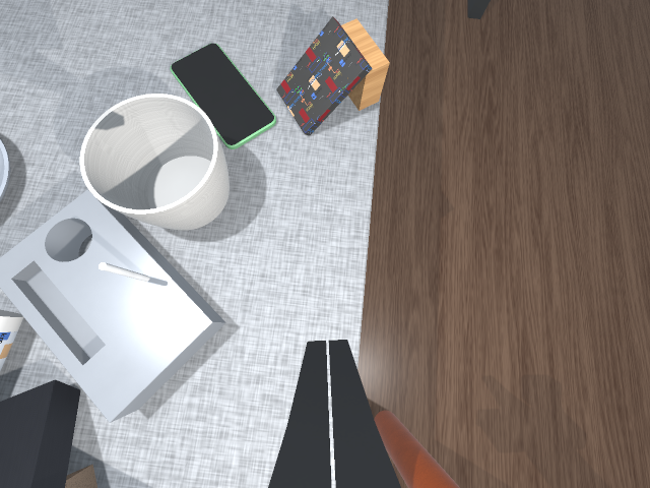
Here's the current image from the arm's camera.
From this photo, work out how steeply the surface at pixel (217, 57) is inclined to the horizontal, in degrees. 0 deg
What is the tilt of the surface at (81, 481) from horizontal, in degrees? 90 deg
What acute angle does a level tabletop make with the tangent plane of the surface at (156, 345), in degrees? 0 deg
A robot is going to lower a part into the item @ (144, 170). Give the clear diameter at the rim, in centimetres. 12 cm
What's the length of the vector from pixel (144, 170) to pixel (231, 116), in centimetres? 13 cm
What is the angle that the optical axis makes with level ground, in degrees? 75 deg
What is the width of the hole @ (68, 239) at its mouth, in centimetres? 5 cm
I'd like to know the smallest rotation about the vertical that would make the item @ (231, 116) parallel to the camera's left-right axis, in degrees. 53 deg
